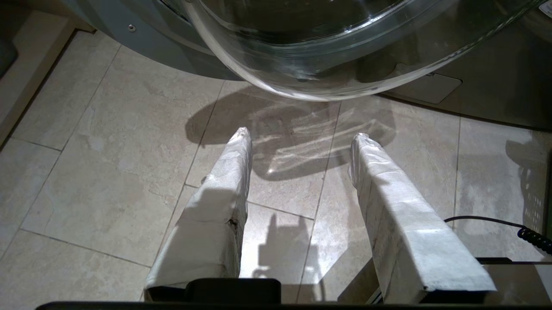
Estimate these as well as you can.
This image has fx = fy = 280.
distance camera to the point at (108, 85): 77.5 cm.
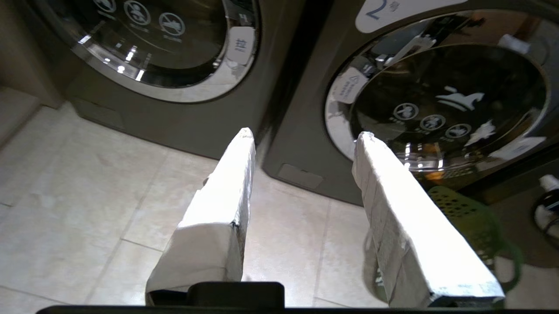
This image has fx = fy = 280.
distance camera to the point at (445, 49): 53.4 cm.
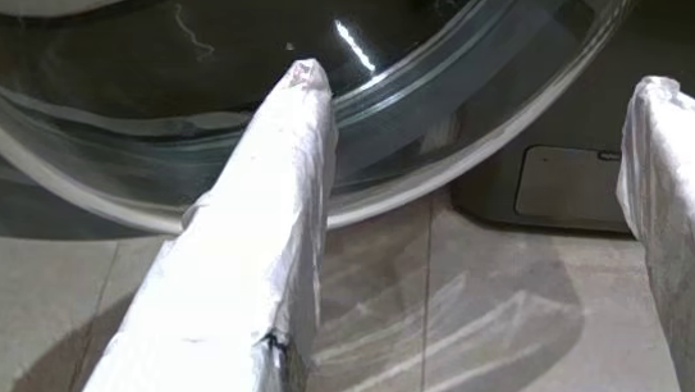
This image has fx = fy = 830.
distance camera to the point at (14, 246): 91.3 cm.
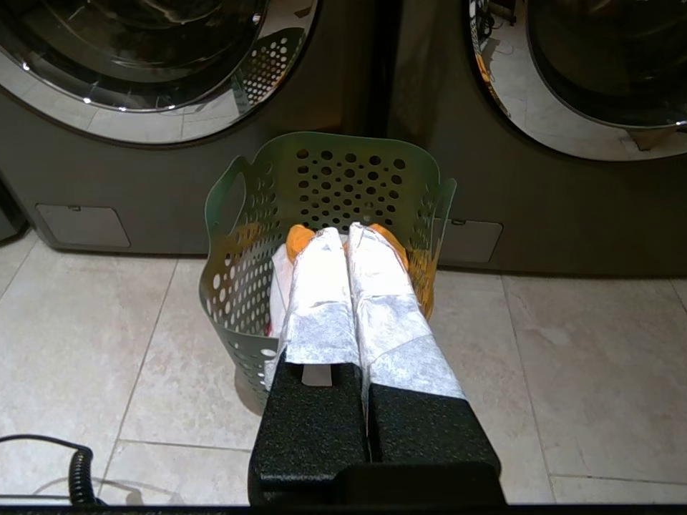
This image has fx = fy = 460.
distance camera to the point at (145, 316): 85.0 cm.
